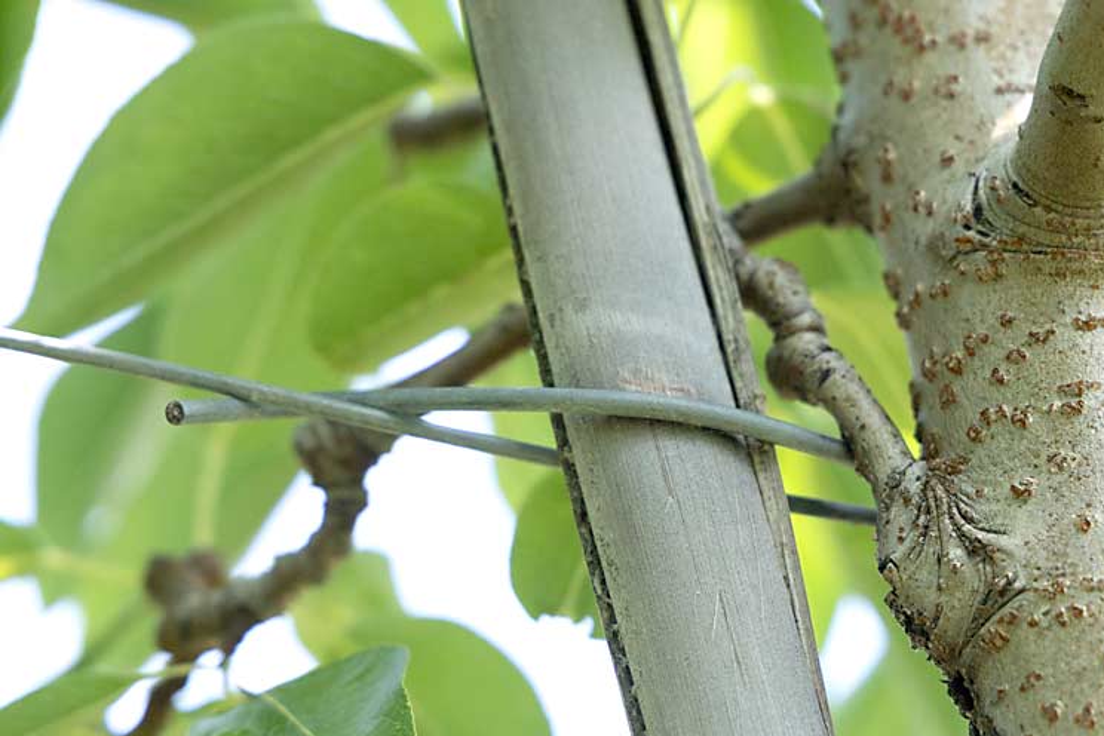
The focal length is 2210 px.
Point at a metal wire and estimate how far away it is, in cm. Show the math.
Pixel: (540, 405)
Edge pixels: (172, 405), (849, 453)
Size in pixels = sqrt((849 - 172)^2 + (453 - 405)^2) = 679 px
True size ≈ 10.2 cm
Depth = focal length * true size / size in pixels = 2210 * 10.2 / 679 = 33.2 cm
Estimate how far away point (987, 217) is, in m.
0.345
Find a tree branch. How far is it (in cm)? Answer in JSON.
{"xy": [328, 545], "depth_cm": 43.4}
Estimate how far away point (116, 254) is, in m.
0.452
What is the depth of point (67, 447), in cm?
54.7
